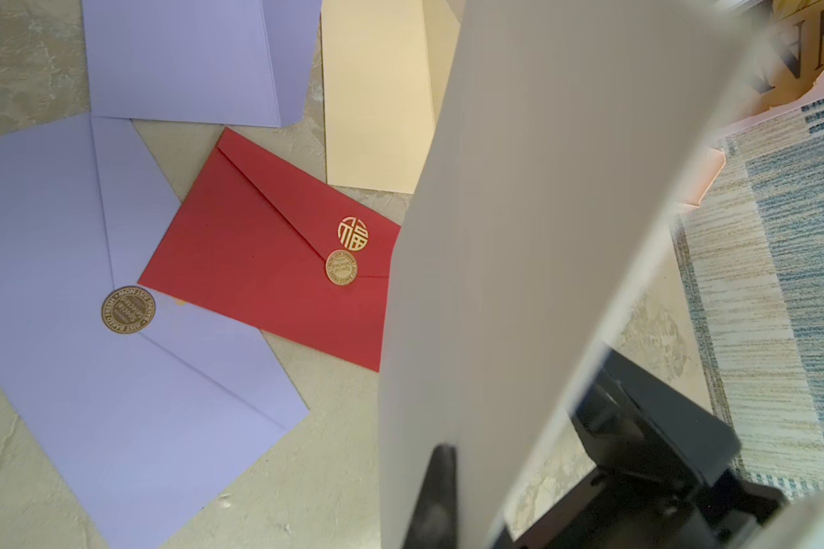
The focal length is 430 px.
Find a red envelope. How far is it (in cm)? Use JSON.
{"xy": [260, 225], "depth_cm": 29.9}
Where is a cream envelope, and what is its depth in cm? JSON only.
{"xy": [389, 20], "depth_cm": 41.5}
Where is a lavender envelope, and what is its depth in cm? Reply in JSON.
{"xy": [28, 219], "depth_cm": 22.8}
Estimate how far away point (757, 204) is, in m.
0.629
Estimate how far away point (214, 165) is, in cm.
28.9
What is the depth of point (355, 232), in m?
0.340
